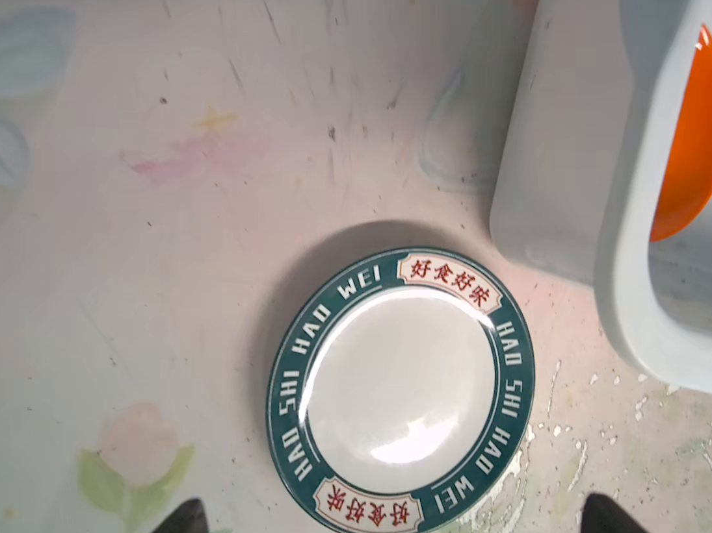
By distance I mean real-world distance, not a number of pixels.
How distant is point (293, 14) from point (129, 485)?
26.7 cm

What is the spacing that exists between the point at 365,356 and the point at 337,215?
8.4 centimetres

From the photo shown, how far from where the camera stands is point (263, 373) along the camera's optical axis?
0.27m

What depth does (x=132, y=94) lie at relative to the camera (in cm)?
24.0

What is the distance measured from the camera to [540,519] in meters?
0.33

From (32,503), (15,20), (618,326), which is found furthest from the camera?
(32,503)

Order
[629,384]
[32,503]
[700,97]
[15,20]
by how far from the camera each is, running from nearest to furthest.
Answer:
[15,20] < [32,503] < [700,97] < [629,384]

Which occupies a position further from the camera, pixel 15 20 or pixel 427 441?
pixel 427 441

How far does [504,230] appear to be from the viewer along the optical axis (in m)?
0.26

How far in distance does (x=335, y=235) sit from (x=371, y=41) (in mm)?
111

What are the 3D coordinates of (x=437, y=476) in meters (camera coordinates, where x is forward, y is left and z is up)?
(0.297, -0.057, -0.135)

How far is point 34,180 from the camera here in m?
0.23

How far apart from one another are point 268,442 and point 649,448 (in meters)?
0.32

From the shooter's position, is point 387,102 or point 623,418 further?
point 623,418

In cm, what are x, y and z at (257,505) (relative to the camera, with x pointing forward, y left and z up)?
(27.9, 6.0, -13.9)

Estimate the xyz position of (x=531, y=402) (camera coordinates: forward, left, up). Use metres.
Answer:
(0.295, -0.123, -0.089)

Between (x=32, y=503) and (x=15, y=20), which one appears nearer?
(x=15, y=20)

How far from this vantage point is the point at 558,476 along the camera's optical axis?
13.03 inches

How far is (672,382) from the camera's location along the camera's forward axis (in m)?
0.16

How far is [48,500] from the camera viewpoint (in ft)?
0.83

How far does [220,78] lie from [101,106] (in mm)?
61

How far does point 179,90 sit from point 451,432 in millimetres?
259

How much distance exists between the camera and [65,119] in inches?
9.25
